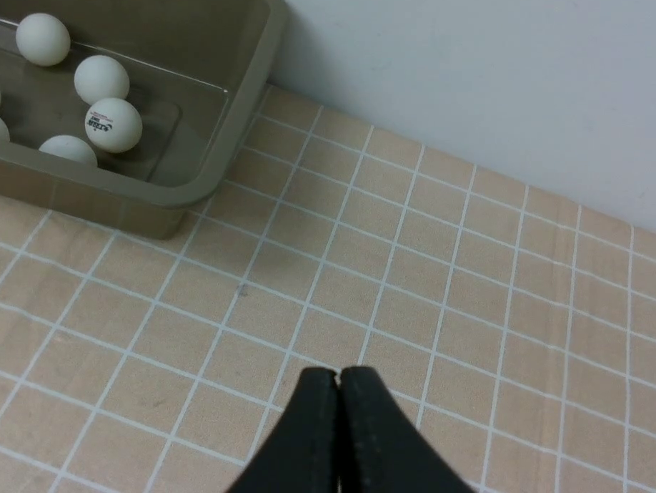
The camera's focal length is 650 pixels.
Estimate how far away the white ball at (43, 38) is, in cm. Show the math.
Actual span ~ 3.9 cm
Edges: (43, 13), (43, 66)
Span in pixels = 66 - 13 = 53 px
Distance = focal length * actual span / span in pixels = 650 * 3.9 / 53 = 47.8 cm
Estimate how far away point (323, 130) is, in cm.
55.1
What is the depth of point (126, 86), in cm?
51.0
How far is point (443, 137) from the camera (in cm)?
55.8
